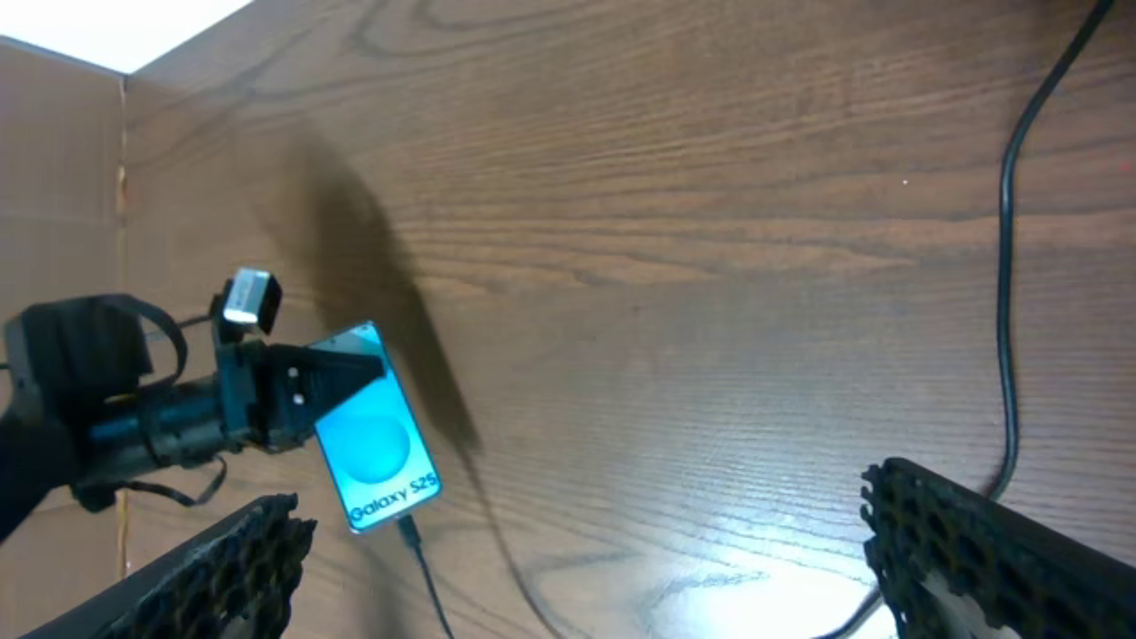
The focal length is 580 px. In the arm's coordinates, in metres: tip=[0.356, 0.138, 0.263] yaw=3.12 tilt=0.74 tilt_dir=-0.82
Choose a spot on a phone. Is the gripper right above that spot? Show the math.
Phone: pixel (380, 464)
Spot straight below the gripper: (824, 408)
Error right in the picture ≈ -0.287 m
Error up in the picture ≈ -0.049 m
Picture right, in the arm's axes = (cos(yaw), sin(yaw)) = (cos(3.12), sin(3.12)) = (-1.000, 0.022)
Picture up, in the arm's axes = (-sin(yaw), cos(yaw)) = (-0.022, -1.000)
Move = error right × picture right + error up × picture up = -0.287 × (-1.000, 0.022) + (-0.049) × (-0.022, -1.000) = (0.288, 0.043) m
Goal = tip + move = (0.356, 0.138) + (0.288, 0.043) = (0.644, 0.181) m
Distance to move = √(0.288² + 0.043²) = 0.291 m
Lined up (within 0.02 m)? 0.291 ≥ 0.02, so no
